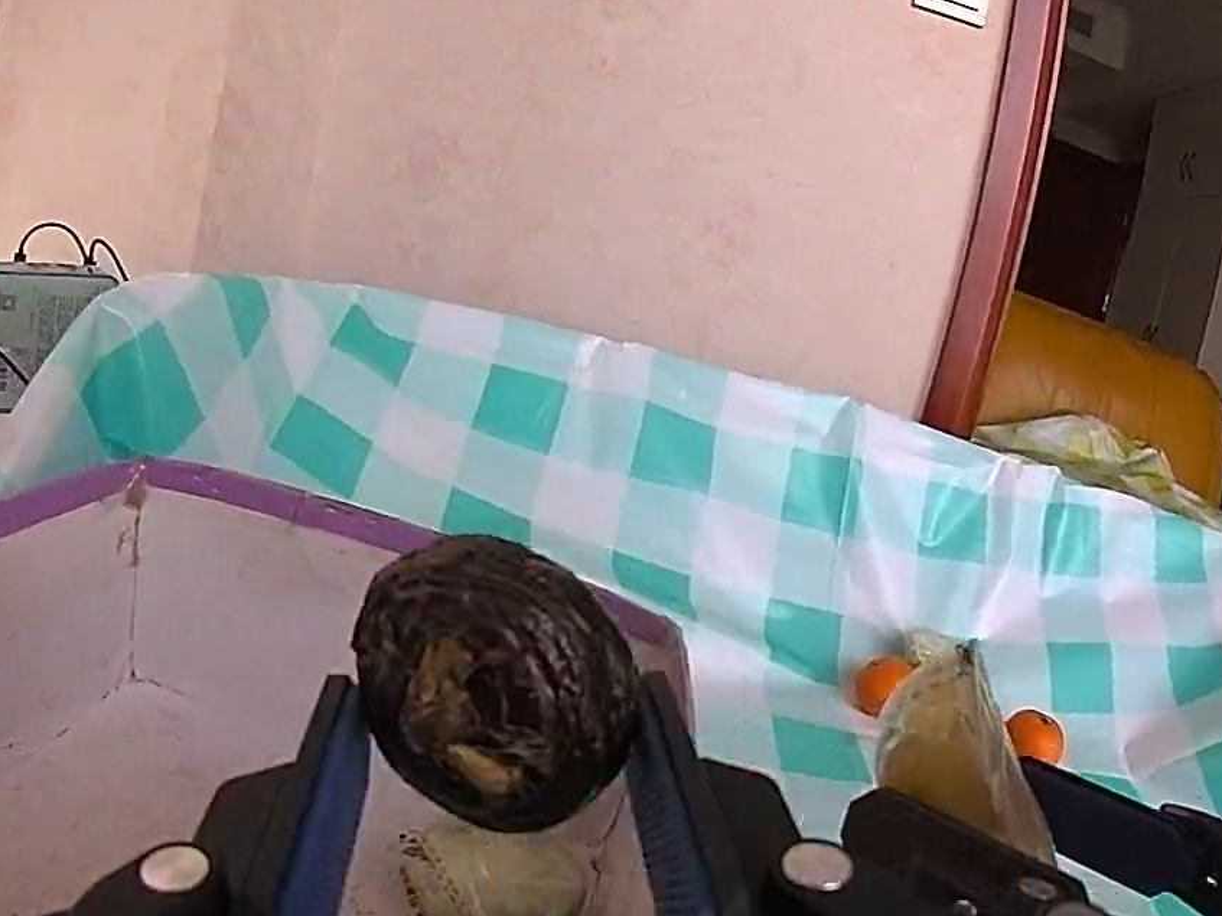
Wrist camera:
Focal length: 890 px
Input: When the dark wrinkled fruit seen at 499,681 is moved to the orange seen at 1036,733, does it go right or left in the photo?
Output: right
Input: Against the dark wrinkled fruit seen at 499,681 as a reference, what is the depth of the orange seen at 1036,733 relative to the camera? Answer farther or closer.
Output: farther
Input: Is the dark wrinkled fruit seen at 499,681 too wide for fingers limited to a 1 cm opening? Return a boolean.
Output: True
